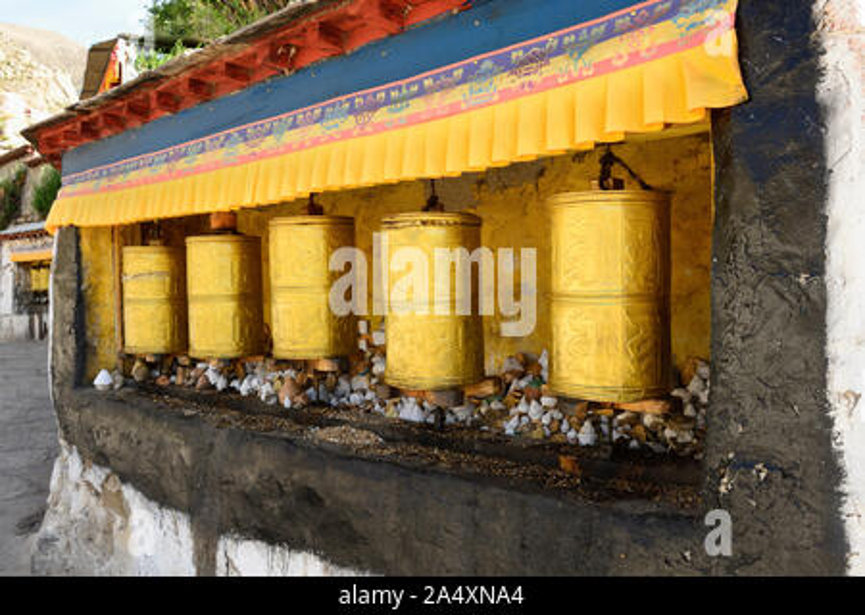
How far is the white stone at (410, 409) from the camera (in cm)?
319.7
